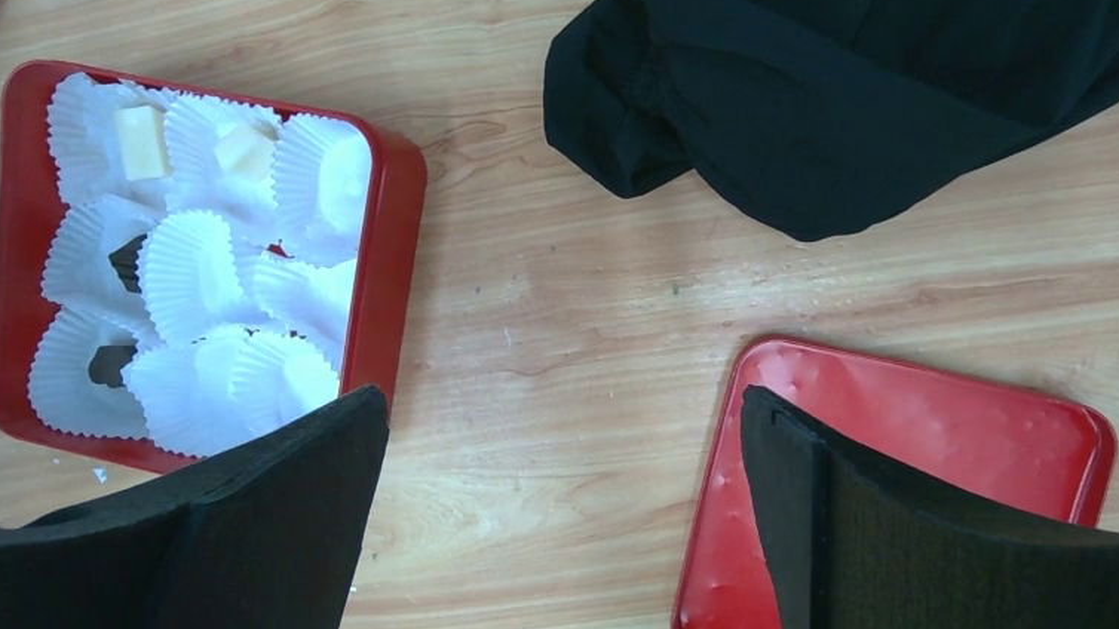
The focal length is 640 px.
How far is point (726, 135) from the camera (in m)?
0.253
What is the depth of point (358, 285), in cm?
28.5
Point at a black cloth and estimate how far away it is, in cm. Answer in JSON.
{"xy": [886, 86], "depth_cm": 24.1}
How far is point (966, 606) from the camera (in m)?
0.061
